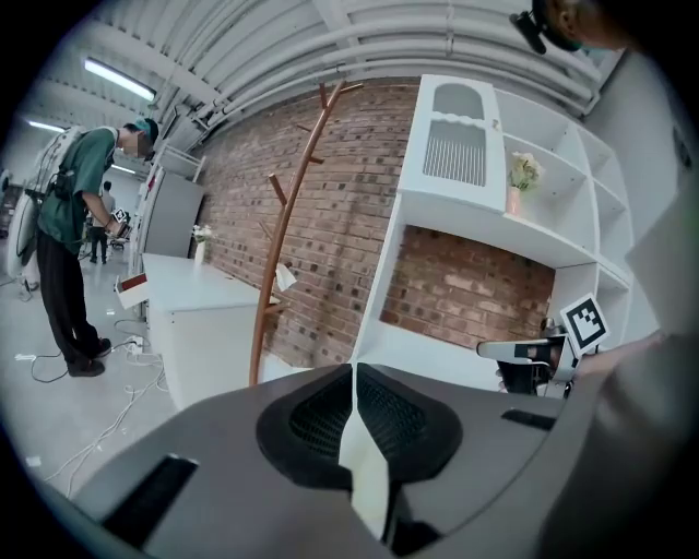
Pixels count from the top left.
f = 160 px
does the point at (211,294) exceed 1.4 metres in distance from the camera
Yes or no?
No

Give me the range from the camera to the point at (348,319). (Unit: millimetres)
811

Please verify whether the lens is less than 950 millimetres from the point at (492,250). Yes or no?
Yes

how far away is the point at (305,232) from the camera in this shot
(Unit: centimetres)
92

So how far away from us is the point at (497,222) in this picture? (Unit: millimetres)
376

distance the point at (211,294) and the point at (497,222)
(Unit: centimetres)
117

